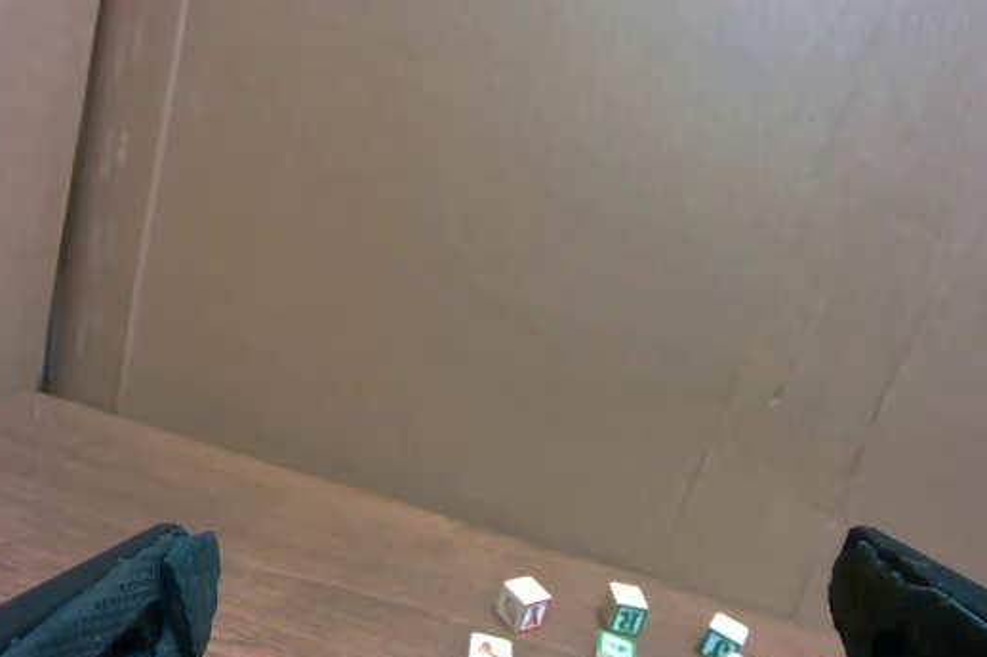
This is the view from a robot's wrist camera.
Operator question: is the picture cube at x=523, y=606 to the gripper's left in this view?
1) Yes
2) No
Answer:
2
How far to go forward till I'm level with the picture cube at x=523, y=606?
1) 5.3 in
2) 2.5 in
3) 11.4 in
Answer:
3
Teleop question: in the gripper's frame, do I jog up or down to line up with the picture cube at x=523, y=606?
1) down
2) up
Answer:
1
